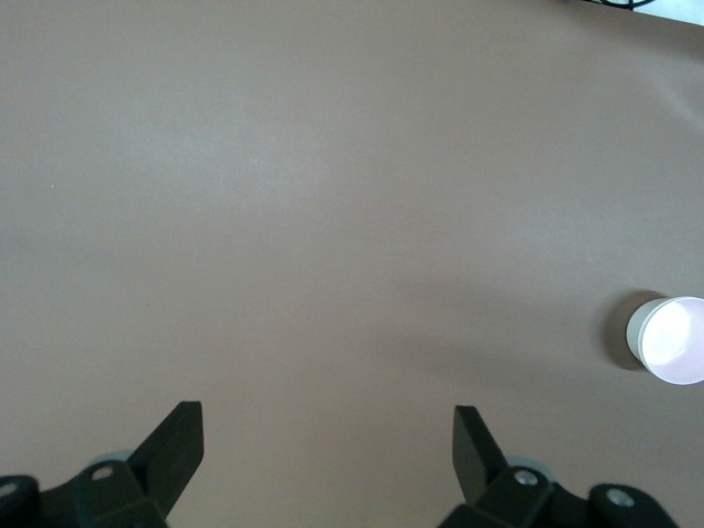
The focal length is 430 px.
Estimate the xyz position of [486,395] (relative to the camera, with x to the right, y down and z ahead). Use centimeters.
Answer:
(18.9, 18.2, 61.2)

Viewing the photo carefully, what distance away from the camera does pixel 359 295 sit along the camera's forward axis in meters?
0.598

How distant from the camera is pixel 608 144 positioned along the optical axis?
0.578 m

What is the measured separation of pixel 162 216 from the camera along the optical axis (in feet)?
1.925

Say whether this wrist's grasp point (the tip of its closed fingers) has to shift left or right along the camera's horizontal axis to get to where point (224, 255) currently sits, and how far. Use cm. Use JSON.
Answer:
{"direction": "left", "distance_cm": 17.1}

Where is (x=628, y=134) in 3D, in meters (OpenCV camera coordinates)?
(0.373, -0.183, 0.577)

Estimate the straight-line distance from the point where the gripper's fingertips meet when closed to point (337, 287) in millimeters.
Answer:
434

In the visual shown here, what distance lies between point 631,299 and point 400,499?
0.442 metres

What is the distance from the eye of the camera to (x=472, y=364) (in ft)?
1.994

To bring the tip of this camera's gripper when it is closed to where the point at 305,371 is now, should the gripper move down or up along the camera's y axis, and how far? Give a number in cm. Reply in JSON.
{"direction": "down", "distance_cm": 8.4}

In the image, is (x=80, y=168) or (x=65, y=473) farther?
(x=65, y=473)

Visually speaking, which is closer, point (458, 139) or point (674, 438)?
point (458, 139)

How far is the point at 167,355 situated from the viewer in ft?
1.992

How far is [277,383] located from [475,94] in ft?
1.592

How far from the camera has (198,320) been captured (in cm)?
60.2

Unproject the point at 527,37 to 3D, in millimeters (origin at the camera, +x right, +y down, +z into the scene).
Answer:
(229, -307, 563)

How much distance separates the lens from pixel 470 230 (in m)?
0.589

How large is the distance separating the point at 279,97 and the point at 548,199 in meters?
0.392

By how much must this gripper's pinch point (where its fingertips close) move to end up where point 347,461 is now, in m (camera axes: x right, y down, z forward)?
(-0.002, 0.220, 0.458)

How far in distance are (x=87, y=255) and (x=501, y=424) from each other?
0.635m

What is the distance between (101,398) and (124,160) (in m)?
0.343

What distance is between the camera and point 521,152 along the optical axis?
57.9cm

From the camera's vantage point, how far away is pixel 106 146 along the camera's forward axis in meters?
0.577

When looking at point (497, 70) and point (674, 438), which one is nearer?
point (497, 70)

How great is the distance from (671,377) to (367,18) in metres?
0.634
